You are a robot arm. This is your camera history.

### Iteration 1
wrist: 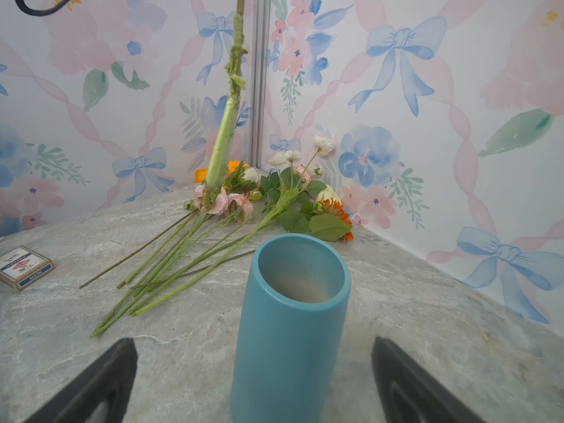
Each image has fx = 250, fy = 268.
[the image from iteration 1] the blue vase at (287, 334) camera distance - 17cm
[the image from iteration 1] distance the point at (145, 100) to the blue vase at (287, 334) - 65cm

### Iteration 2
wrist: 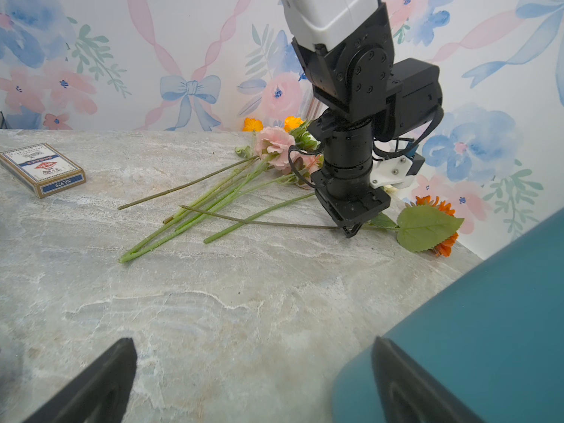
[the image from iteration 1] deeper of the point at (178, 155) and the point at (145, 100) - The point at (178, 155)
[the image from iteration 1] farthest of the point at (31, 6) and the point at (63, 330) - The point at (31, 6)
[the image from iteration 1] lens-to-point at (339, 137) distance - 67cm
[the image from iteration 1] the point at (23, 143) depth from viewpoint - 46cm
